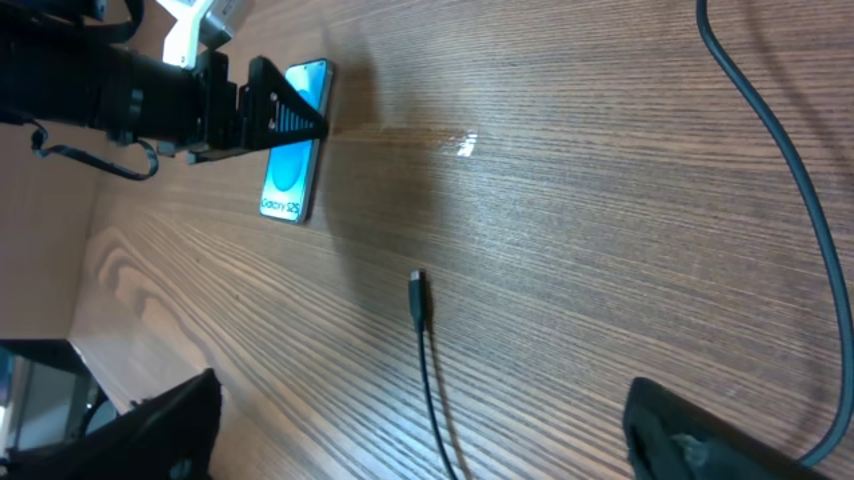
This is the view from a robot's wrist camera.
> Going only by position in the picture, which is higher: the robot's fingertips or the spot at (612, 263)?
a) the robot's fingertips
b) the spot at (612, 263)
b
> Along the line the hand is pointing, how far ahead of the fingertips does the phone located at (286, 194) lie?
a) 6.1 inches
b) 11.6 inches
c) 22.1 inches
b
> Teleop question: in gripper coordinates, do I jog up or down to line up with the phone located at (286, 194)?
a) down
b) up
a
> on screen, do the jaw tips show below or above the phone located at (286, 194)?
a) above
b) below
b
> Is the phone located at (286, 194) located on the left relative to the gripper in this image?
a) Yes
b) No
a
